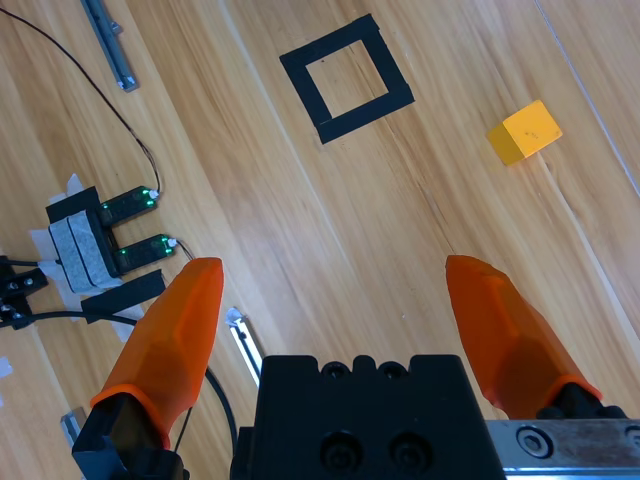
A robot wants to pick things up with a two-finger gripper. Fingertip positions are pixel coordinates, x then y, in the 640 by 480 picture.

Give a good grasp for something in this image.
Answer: [[95, 203], [125, 286]]

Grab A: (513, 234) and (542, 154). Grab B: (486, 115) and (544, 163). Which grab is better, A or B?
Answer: B

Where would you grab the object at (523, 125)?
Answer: [[496, 104], [537, 174]]

